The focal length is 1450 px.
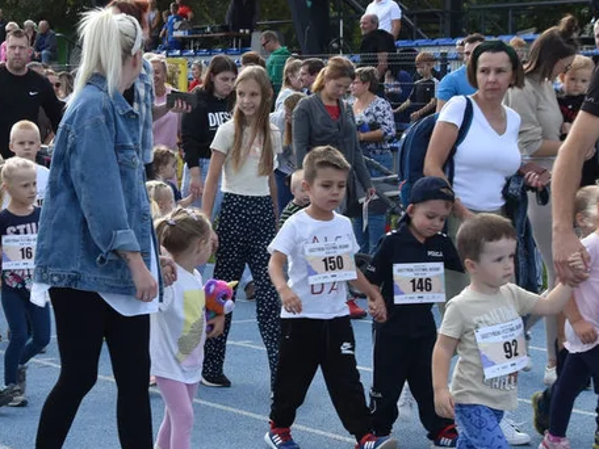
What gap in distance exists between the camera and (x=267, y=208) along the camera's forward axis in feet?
30.6

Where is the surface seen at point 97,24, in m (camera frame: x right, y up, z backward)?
(-0.79, 0.79, -5.65)

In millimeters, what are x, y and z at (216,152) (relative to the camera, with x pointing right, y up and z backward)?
(-546, 468, -9436)

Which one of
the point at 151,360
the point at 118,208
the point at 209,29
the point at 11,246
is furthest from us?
the point at 209,29

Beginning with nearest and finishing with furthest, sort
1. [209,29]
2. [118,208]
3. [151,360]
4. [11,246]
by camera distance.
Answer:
[118,208]
[151,360]
[11,246]
[209,29]

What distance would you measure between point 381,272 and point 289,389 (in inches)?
30.5

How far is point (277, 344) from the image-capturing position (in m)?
8.52

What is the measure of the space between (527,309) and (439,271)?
122 centimetres

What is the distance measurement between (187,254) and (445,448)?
1.73m

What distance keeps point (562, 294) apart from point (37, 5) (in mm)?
37821

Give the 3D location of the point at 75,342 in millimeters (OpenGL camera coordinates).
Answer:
(-892, -469, -5722)

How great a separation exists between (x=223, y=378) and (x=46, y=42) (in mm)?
17132

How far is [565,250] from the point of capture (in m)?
5.58

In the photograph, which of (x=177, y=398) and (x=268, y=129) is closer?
(x=177, y=398)

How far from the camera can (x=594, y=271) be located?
715 centimetres

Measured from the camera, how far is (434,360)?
5.84 meters

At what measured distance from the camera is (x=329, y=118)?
10.0 m

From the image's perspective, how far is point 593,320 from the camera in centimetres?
720

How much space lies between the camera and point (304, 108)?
394 inches

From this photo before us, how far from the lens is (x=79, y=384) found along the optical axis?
580 cm

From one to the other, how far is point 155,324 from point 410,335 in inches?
55.4

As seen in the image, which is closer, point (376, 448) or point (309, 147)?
point (376, 448)

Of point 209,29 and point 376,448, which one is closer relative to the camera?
point 376,448
